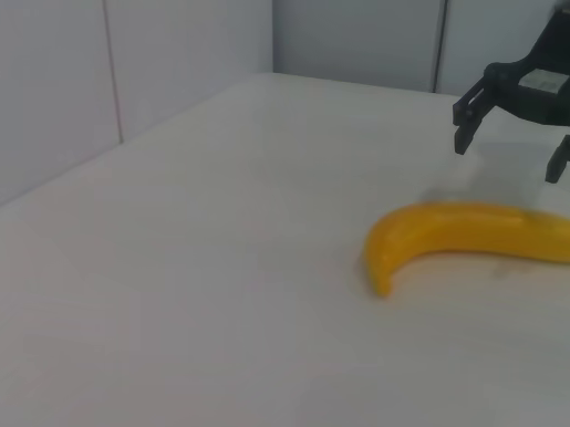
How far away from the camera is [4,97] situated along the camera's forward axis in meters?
0.55

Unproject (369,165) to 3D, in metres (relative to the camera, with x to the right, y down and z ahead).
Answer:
(0.081, -0.047, 0.647)

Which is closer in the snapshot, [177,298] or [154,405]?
[154,405]

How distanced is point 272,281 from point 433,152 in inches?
11.28

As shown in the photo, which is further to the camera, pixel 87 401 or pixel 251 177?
pixel 251 177

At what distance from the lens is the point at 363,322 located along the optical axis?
0.42 metres

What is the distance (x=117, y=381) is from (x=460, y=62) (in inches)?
25.08

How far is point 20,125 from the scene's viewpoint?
57.3 centimetres

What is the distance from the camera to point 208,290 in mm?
455

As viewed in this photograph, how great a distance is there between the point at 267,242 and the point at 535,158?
1.015 feet

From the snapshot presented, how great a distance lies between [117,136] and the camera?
0.69 m

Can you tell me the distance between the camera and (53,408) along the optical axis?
0.36m

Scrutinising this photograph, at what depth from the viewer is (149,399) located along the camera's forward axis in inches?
14.26

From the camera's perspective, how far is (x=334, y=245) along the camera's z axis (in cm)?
50.8

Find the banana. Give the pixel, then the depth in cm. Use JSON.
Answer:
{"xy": [473, 238], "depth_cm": 48.4}

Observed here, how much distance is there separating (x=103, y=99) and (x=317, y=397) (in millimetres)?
408

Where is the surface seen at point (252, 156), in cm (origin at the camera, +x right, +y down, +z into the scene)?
(-3.2, -5.7, 66.8)
